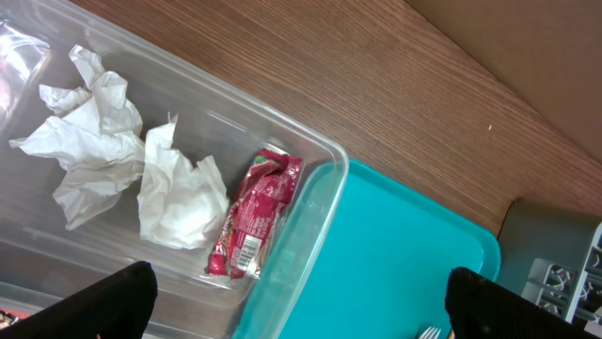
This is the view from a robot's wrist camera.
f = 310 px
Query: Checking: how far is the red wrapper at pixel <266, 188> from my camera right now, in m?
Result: That's 0.302 meters.
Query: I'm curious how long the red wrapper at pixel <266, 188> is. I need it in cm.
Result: That's around 12.5 centimeters.
